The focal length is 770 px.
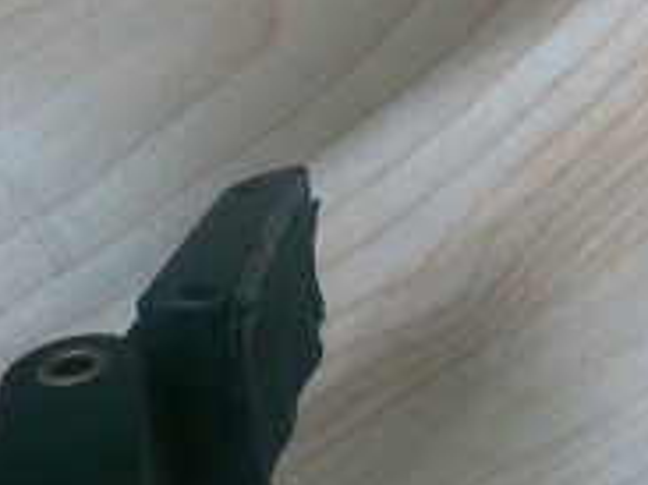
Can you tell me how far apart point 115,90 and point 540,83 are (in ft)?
0.267

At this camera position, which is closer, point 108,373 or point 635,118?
point 108,373

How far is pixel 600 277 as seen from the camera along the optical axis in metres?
0.137

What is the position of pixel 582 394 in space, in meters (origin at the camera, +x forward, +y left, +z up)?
(0.134, -0.047, -0.028)

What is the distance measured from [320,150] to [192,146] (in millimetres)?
24

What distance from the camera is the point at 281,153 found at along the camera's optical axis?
0.149 meters

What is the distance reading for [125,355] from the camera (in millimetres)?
78

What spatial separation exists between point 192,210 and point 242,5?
0.042m

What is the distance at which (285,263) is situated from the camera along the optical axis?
0.094 metres

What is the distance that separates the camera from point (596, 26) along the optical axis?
0.145 meters

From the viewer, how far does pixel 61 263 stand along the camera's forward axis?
0.493ft

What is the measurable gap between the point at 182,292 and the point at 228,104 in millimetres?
78

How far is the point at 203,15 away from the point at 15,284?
6.1 centimetres

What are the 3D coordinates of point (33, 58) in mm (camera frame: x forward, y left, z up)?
(158, 54, 35)

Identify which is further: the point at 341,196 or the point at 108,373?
the point at 341,196

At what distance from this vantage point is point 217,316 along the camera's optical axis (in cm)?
7.7

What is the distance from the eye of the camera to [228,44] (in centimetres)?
15.4

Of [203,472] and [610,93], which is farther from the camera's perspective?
[610,93]

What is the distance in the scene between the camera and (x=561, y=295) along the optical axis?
0.450ft

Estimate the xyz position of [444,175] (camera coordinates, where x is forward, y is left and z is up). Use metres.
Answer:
(0.144, -0.023, 0.013)
